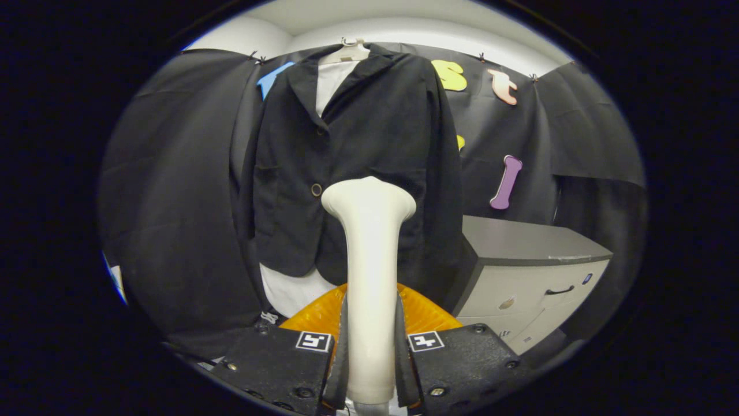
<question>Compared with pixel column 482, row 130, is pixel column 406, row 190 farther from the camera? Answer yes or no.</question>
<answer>no</answer>
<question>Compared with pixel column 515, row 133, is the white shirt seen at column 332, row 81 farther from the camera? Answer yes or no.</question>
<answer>no</answer>
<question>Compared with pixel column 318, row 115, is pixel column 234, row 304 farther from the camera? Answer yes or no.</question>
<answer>yes</answer>
